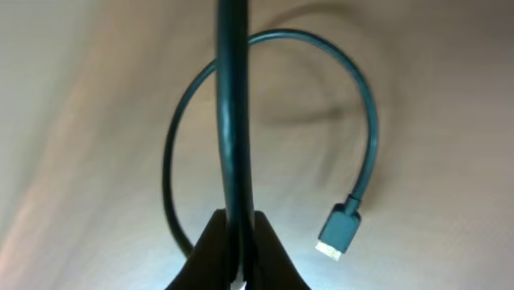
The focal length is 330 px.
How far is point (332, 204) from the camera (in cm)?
19.7
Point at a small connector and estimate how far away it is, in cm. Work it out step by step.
Position in the image: (336, 235)
Endpoints: (327, 253), (354, 199)
Span in pixels = √((354 − 327)² + (253 − 199)²) = 60 px
Physical span ≈ 3.7 cm
Distance from the camera = focal length × physical span / span in pixels = 330 × 3.7 / 60 = 20.4 cm
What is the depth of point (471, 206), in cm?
16.6
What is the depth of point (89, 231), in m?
0.293
